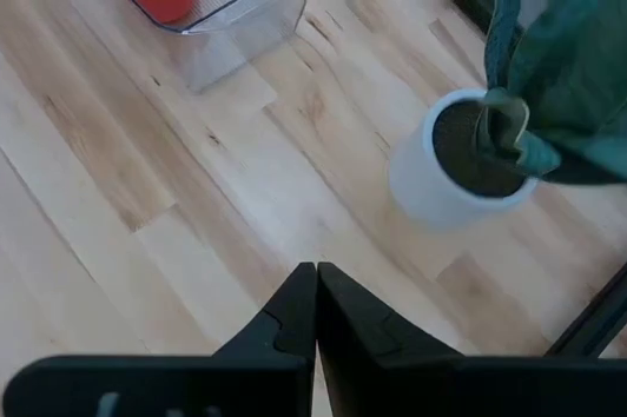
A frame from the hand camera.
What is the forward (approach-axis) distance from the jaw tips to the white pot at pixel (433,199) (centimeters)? 18.4 centimeters.
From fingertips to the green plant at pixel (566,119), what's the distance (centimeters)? 17.8 centimeters.
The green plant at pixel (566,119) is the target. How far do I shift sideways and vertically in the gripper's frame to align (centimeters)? 13.8 centimeters to the right, then 3.3 centimeters up.
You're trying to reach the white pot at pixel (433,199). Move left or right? Right.
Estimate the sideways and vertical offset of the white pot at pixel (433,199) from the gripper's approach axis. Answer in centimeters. 10.5 centimeters to the right, then 3.7 centimeters down.
